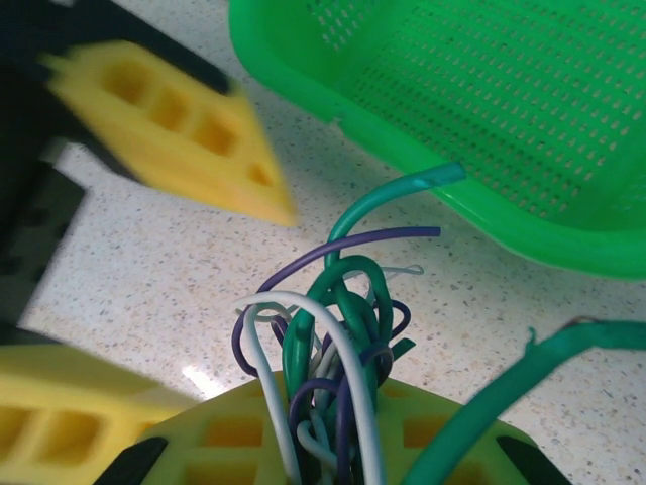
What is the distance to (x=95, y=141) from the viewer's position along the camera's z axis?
0.358ft

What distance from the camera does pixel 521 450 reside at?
2.31 inches

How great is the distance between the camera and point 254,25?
0.215 m

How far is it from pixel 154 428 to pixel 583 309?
23.6 centimetres

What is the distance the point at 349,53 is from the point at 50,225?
0.776 ft

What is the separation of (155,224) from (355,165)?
0.546ft

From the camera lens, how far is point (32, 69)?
8.4 cm

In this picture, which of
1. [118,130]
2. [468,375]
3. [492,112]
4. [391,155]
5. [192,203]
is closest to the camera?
[118,130]

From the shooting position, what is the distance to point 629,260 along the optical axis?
0.455 feet

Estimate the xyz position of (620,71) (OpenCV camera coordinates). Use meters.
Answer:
(0.182, -0.108, 0.241)

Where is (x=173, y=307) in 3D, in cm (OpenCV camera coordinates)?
(-11.3, 4.6, 29.5)

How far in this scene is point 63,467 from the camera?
0.081 m

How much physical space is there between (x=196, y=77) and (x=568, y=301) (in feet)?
0.745

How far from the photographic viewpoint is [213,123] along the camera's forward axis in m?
0.102

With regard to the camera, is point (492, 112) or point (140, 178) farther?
point (492, 112)

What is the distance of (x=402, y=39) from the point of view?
0.287m

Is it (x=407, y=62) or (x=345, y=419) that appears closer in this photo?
(x=345, y=419)

